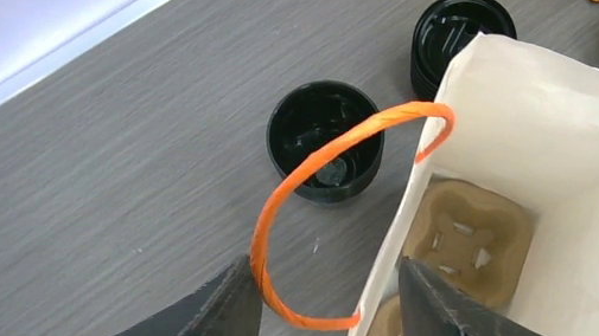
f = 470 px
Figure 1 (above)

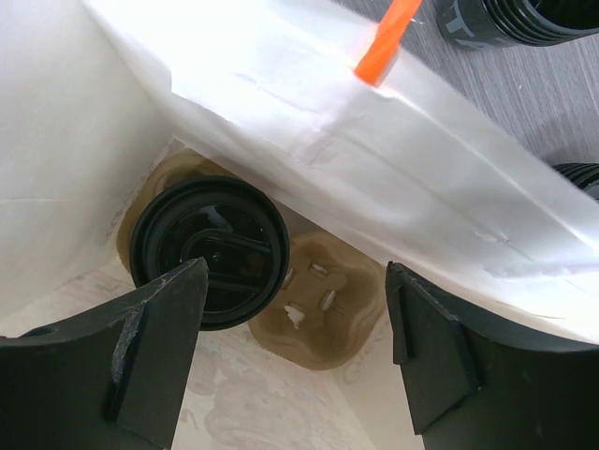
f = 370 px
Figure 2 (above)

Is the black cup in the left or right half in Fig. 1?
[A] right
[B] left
[A] right
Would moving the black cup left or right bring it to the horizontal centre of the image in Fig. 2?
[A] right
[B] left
[B] left
